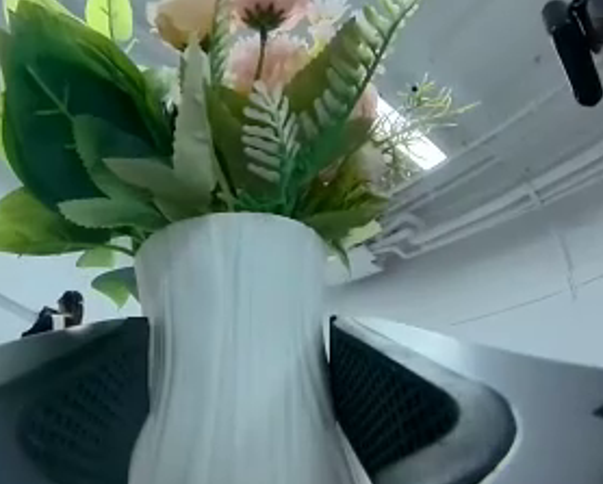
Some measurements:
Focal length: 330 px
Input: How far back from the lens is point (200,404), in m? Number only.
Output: 0.085
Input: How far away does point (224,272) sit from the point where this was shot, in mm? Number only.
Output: 89
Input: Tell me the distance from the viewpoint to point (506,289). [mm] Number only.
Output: 2831
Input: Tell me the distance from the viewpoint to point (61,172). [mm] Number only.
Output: 88
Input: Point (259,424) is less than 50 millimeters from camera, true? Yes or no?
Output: No.
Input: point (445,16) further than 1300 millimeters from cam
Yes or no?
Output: Yes.
